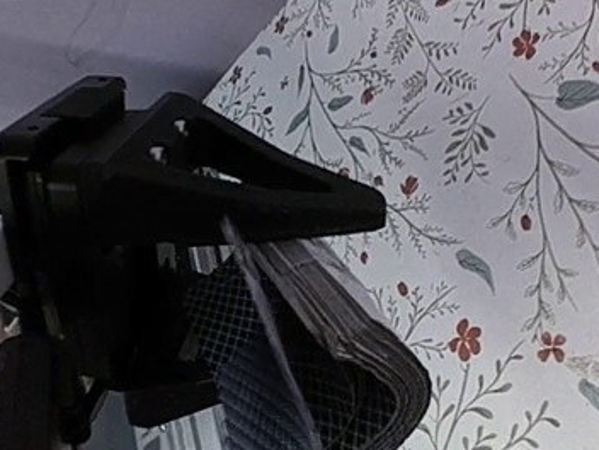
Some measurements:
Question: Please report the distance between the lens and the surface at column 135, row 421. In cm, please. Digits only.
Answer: 17.1

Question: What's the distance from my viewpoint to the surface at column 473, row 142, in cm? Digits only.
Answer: 30.3

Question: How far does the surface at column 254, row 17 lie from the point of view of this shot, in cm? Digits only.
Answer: 57.2

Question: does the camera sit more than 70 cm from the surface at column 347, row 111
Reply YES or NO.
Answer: NO

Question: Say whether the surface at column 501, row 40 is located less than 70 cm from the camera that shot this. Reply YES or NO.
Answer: YES

